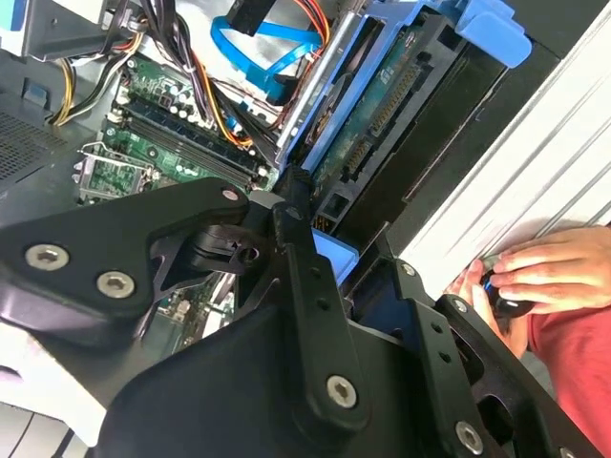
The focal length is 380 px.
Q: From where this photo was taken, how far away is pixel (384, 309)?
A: 4.4 inches
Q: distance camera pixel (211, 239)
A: 4.0 inches
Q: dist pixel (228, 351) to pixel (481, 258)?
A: 18.2 inches
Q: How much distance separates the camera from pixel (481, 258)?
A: 18.4 inches
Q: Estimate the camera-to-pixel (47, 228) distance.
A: 2.7 inches
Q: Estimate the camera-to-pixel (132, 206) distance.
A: 3.3 inches
